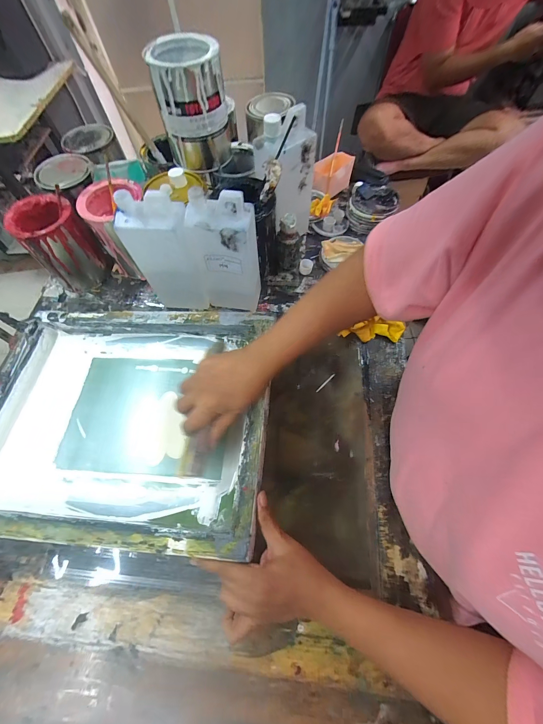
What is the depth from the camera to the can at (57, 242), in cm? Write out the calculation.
Edges: (16, 200), (101, 285)
Physical span parallel to the image plane: about 23.4 cm
Apparent span = sqrt((101 - 16)^2 + (285 - 200)^2) = 120 px
Focal length: about 280 px
Depth = focal length * physical span / apparent span = 280 * 23.4 / 120 = 54.6 cm
